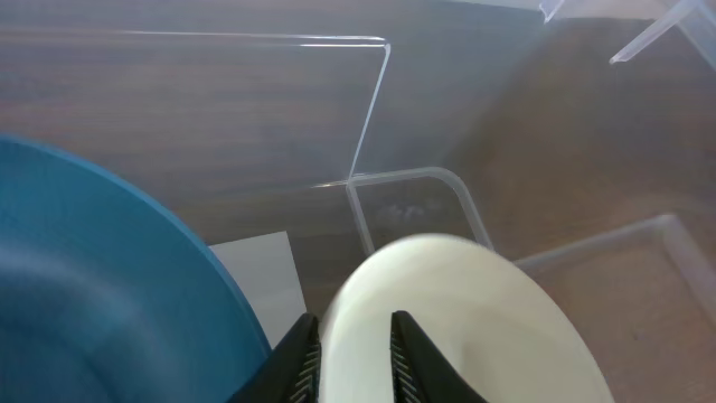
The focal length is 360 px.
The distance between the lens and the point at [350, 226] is 8.0in.
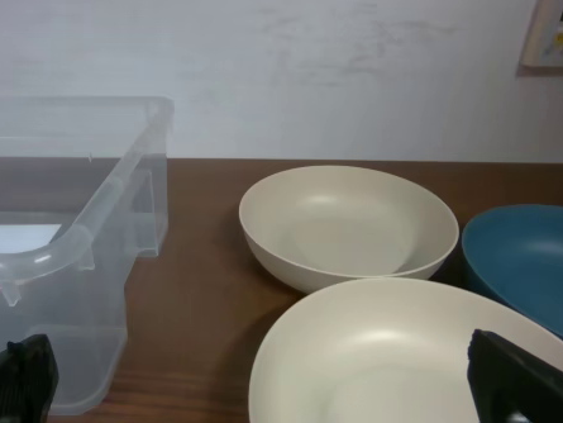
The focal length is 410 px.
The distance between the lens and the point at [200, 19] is 21.0in.
